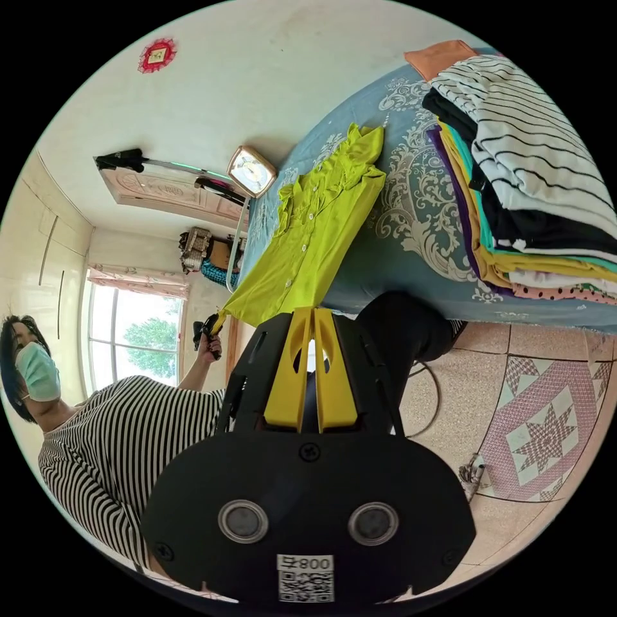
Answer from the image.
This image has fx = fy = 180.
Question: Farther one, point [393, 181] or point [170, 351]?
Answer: point [170, 351]

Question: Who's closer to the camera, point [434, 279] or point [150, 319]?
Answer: point [434, 279]

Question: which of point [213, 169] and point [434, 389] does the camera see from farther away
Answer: point [213, 169]

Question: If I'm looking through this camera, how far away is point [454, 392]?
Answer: 83.2cm

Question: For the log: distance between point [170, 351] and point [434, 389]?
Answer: 548.2cm

